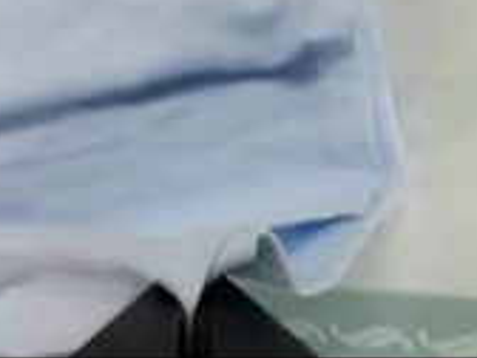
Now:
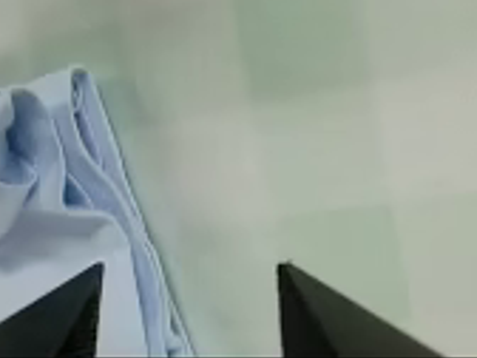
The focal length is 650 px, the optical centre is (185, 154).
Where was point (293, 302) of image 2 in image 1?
on the gripper
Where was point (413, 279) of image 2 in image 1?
out of view
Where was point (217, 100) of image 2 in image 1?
out of view
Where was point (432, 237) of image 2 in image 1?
out of view
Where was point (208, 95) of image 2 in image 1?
out of view
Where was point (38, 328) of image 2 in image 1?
on the gripper
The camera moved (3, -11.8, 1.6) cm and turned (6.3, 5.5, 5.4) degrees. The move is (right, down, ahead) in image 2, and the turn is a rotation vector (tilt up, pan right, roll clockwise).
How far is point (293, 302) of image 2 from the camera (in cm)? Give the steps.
Same point in image 1: it moves with the camera, so can't triangulate
Estimated depth ≈ 17.7 cm
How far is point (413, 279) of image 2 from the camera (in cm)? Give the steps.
Same point in image 1: out of view, so can't triangulate
Estimated depth ≈ 22.0 cm
